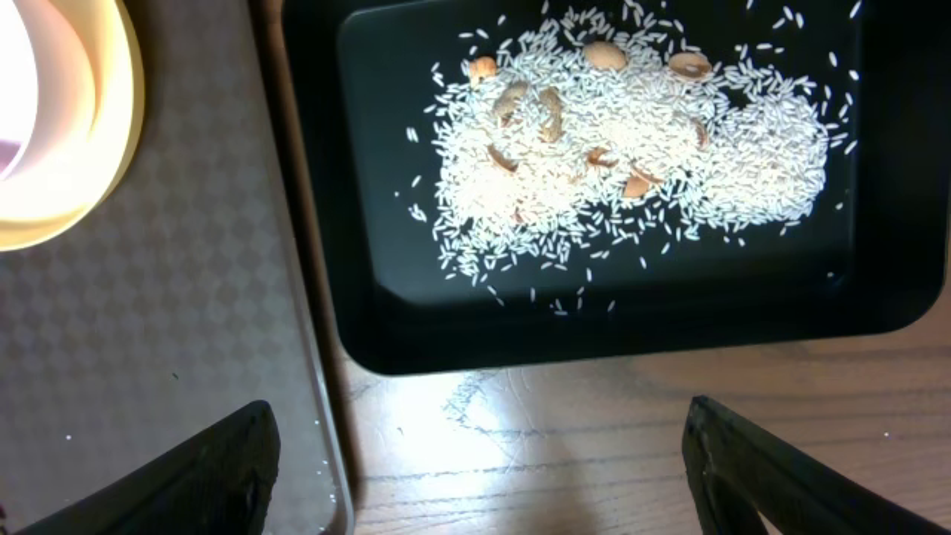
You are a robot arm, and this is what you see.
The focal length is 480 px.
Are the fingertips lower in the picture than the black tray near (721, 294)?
Yes.
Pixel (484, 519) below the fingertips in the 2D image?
Yes.
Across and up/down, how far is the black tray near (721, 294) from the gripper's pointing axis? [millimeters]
The alignment correction needed for the black tray near (721, 294) in the gripper frame is 131 millimeters to the right and 49 millimeters down.
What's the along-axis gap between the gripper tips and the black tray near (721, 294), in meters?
Still 0.154 meters.
